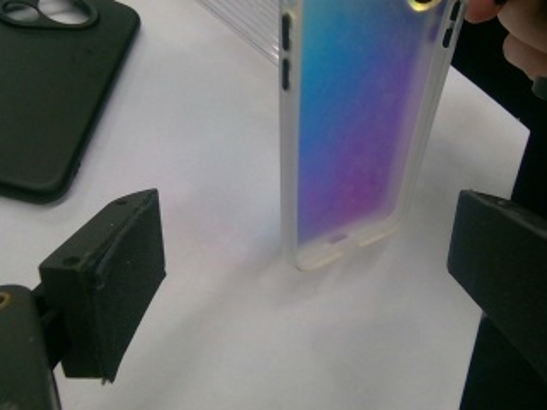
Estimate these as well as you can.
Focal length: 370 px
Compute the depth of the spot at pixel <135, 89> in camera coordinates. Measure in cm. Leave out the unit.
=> 23.4
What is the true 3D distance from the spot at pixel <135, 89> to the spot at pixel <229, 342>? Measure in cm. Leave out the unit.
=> 16.5
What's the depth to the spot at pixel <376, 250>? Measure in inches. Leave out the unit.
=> 9.7
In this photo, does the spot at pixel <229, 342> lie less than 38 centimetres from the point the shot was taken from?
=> yep
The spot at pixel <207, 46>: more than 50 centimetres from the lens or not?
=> nope
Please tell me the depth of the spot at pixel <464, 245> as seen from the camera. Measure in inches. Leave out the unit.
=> 3.6
